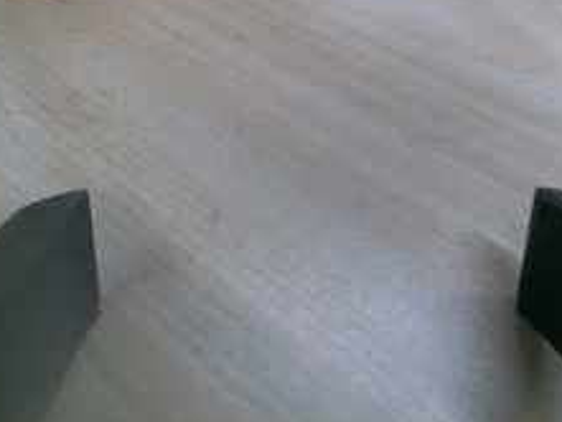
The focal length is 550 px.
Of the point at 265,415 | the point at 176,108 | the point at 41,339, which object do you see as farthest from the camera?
the point at 176,108

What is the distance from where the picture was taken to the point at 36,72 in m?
0.128

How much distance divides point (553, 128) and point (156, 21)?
0.098 meters

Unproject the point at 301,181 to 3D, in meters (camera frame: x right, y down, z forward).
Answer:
(0.004, -0.006, 0.118)

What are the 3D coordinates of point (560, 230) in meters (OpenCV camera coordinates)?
(0.041, 0.003, 0.083)

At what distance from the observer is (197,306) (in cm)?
10.5

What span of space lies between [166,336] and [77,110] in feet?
0.187

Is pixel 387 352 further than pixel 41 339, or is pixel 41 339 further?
pixel 387 352

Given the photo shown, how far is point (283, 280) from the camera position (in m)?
0.108

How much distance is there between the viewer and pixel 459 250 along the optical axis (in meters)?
0.112

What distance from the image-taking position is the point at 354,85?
129 mm

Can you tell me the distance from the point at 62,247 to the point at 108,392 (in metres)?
0.033

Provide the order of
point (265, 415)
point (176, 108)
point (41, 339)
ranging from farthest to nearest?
point (176, 108) → point (265, 415) → point (41, 339)

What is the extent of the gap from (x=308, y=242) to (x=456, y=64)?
0.059m

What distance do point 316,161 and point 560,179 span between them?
0.171ft

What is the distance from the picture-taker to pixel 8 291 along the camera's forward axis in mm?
64

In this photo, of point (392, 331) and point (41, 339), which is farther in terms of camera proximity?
point (392, 331)

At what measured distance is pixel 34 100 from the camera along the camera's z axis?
0.409 ft

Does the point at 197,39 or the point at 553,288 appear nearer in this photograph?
the point at 553,288

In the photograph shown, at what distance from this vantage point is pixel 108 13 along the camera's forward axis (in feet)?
0.450

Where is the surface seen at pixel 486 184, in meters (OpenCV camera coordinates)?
(0.043, -0.006, 0.119)

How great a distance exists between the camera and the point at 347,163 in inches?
4.71

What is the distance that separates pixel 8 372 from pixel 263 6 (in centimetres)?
10.7
